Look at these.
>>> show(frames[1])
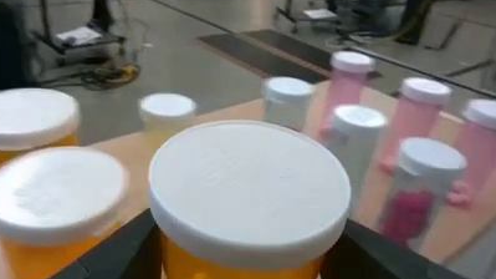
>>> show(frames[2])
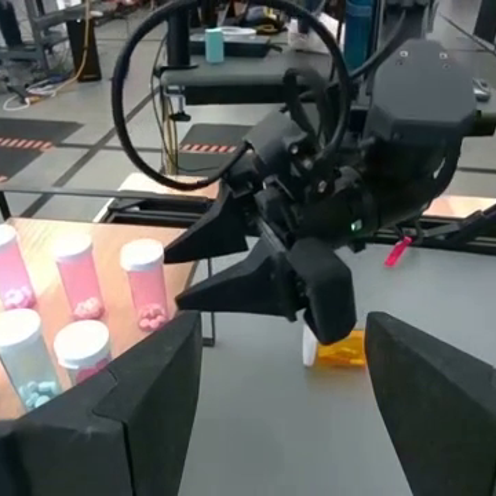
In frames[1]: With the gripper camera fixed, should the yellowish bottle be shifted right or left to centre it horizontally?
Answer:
right
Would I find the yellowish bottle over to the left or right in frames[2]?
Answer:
right
